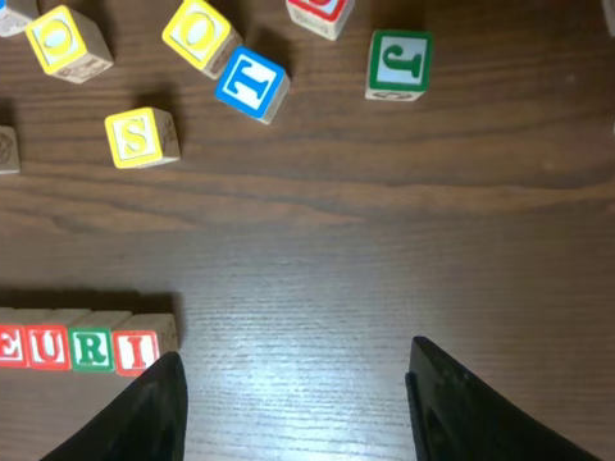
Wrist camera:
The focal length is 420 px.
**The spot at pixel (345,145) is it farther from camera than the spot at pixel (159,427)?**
yes

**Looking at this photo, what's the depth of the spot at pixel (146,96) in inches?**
That's 10.1 inches.

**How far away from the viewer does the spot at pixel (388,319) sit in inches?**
Looks like 10.5 inches.

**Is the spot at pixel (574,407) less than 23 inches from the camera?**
yes

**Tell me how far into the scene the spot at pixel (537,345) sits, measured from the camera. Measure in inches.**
Close to 10.3 inches.

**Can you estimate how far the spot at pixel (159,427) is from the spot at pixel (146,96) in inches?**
Estimated: 9.1 inches.

